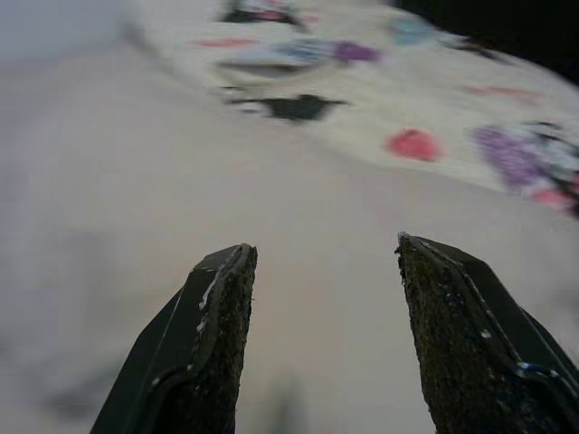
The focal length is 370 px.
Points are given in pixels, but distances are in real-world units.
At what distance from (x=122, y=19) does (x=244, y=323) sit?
943mm

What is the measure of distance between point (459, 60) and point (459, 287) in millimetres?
899

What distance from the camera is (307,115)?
578 millimetres

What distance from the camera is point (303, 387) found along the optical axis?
0.196 m

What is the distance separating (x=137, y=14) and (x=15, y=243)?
0.723 m

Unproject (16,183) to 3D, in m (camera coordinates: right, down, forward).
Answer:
(-0.237, -0.029, 0.315)

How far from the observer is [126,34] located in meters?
0.840

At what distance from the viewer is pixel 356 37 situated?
815 millimetres

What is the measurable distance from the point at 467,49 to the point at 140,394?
3.282 feet

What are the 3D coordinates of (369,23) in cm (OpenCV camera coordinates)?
(18.0, -45.5, 86.2)

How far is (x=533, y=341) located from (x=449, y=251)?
1.14 inches

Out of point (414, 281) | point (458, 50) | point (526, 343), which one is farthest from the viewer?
point (458, 50)

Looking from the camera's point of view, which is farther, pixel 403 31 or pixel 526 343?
pixel 403 31

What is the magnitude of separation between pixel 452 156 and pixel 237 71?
0.401 m

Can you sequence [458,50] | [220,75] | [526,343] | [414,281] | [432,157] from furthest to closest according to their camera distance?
1. [458,50]
2. [220,75]
3. [432,157]
4. [414,281]
5. [526,343]

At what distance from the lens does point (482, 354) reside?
0.064m

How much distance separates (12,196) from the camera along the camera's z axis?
30.9cm

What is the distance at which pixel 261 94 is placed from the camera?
61.6 centimetres

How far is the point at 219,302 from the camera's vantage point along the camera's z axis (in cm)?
7.3

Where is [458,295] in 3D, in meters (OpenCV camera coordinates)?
(0.032, 0.015, 0.072)

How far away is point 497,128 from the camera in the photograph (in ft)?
1.877

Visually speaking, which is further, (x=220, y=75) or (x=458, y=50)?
(x=458, y=50)

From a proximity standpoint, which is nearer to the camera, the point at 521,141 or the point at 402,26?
the point at 521,141
